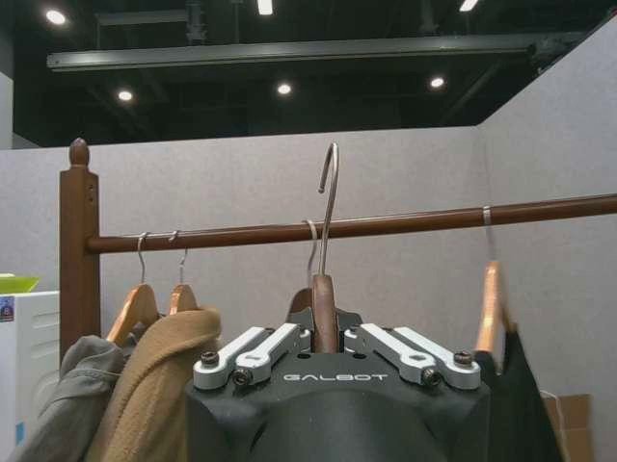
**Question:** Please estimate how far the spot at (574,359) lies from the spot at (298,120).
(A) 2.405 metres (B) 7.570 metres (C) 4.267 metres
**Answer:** C

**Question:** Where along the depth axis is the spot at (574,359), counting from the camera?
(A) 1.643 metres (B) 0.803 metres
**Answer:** A

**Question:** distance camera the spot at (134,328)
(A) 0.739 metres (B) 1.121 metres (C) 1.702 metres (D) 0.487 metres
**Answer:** D

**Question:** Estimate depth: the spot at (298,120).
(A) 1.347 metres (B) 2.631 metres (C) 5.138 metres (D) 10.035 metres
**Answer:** C

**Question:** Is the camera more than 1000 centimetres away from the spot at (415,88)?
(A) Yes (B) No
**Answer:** B

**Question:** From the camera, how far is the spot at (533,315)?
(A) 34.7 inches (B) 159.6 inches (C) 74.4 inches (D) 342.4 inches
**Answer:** C

